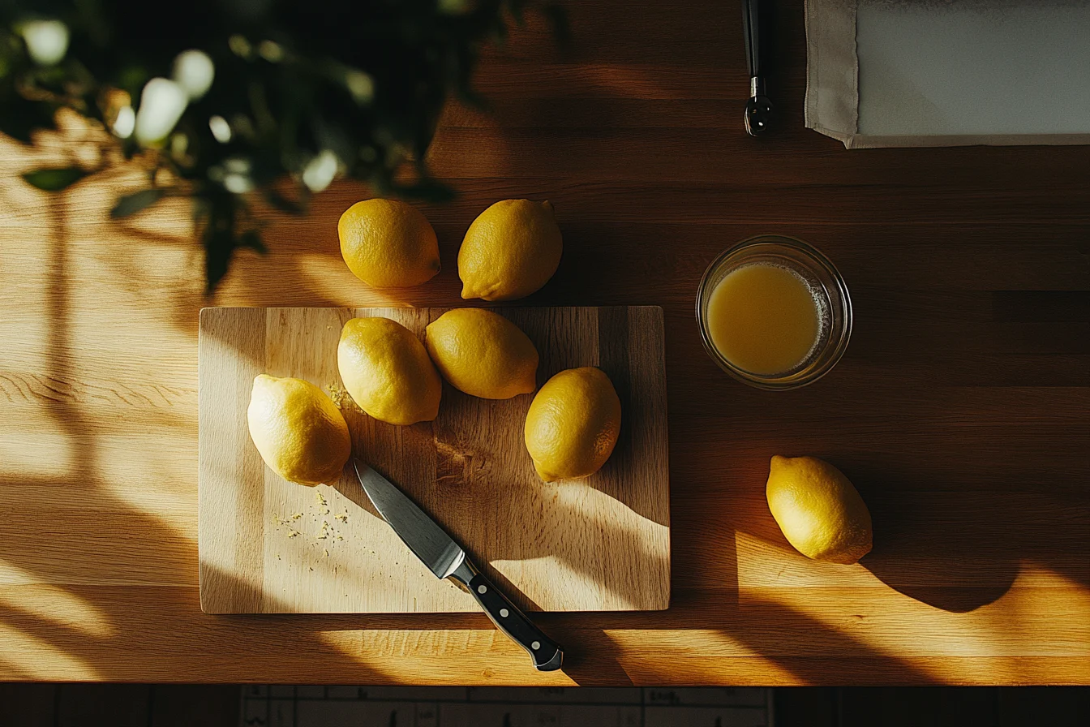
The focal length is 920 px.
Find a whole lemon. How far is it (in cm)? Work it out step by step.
Pixel: (483, 353)
Endpoints: (428, 326), (536, 381)
Size in the image = √((536 − 428)² + (381 − 326)²) = 121 px
Actual size ≈ 8.3 cm
Depth = focal length × actual size / size in the image = 920 × 8.3 / 121 = 63.1 cm
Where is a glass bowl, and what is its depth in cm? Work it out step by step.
Pixel: (817, 283)
Endpoints: (738, 243), (830, 370)
Size in the image = √((830 − 738)² + (370 − 243)²) = 157 px
Actual size ≈ 11.2 cm
Depth = focal length × actual size / size in the image = 920 × 11.2 / 157 = 65.6 cm
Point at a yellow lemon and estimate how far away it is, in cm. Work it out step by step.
Pixel: (572, 424)
Endpoints: (551, 481), (594, 367)
Size in the image = √((594 − 551)² + (481 − 367)²) = 122 px
Actual size ≈ 8.1 cm
Depth = focal length × actual size / size in the image = 920 × 8.1 / 122 = 61.1 cm
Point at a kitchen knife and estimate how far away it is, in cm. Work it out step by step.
Pixel: (455, 565)
Endpoints: (354, 462), (560, 667)
Size in the image = √((560 − 354)² + (667 − 462)²) = 291 px
Actual size ≈ 20.4 cm
Depth = focal length × actual size / size in the image = 920 × 20.4 / 291 = 64.5 cm
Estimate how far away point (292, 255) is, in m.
0.69
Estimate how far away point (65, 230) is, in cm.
69.1
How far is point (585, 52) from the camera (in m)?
0.71
